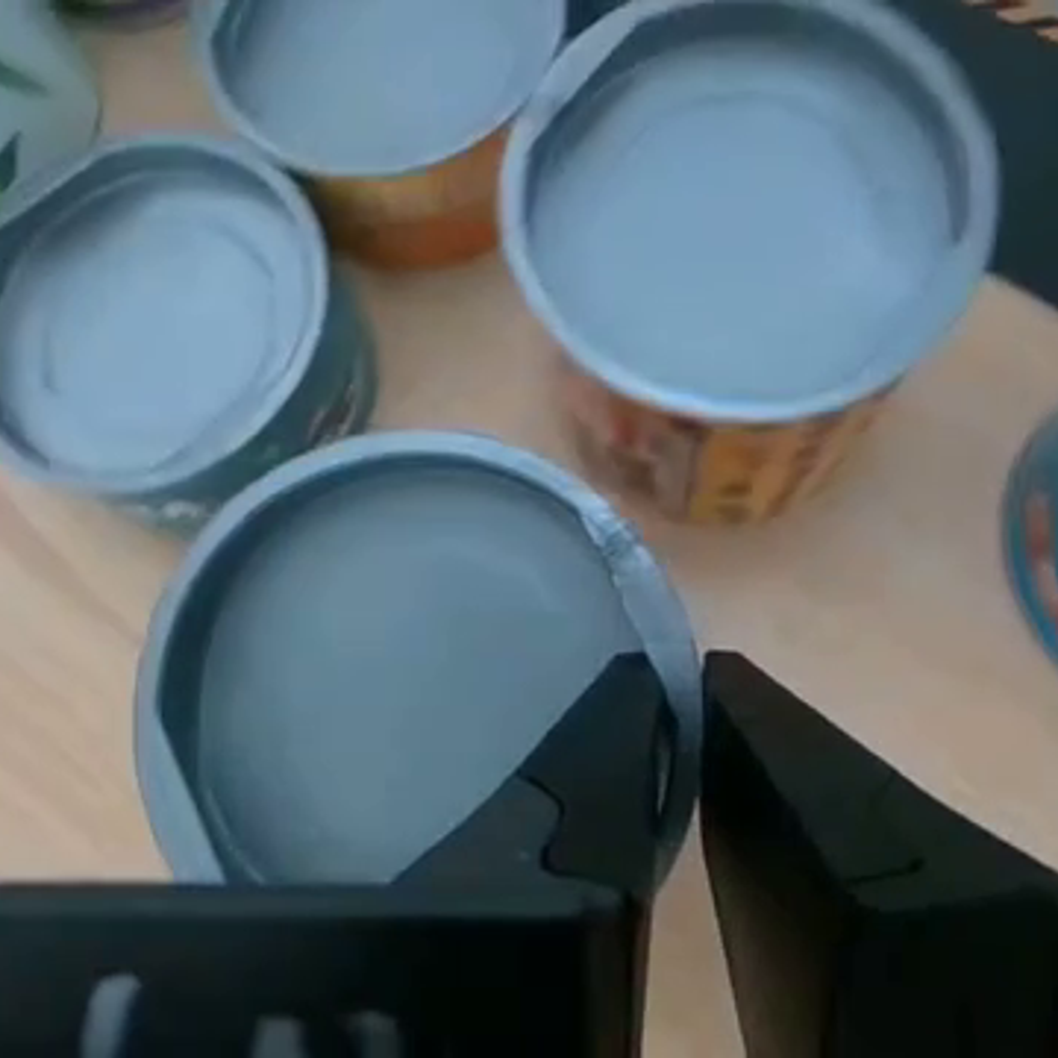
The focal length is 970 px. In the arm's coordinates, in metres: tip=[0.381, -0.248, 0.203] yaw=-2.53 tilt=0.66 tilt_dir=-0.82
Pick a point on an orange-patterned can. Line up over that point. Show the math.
Orange-patterned can: at (750, 216)
Where the gripper would land: (690, 744)
Error right in the image: about 0.010 m
Error up in the image: about 0.063 m
Image right, in the arm's axes = (cos(yaw), sin(yaw)) = (cos(-2.53), sin(-2.53)) = (-0.819, -0.574)
Image up, in the arm's axes = (-sin(yaw), cos(yaw)) = (0.574, -0.819)
Move = error right * image right + error up * image up = 0.010 * (-0.819, -0.574) + 0.063 * (0.574, -0.819) = (0.028, -0.057) m
New position = tip + move = (0.381, -0.248) + (0.028, -0.057) = (0.409, -0.305) m
Length of the move = sqrt(0.028^2 + (-0.057)^2) = 0.064 m
Already lined up (within 0.02 m)? 0.064 >= 0.02, so no
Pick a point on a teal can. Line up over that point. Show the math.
Teal can: at (151, 312)
Where the gripper would land: (690, 744)
Error right in the image: about -0.087 m
Error up in the image: about 0.067 m
Image right, in the arm's axes = (cos(yaw), sin(yaw)) = (cos(-2.53), sin(-2.53)) = (-0.819, -0.574)
Image up, in the arm's axes = (-sin(yaw), cos(yaw)) = (0.574, -0.819)
Move = error right * image right + error up * image up = -0.087 * (-0.819, -0.574) + 0.067 * (0.574, -0.819) = (0.110, -0.005) m
New position = tip + move = (0.381, -0.248) + (0.110, -0.005) = (0.491, -0.253) m
Length of the move = sqrt(0.110^2 + (-0.005)^2) = 0.110 m
Already lined up (within 0.02 m)? 0.110 >= 0.02, so no
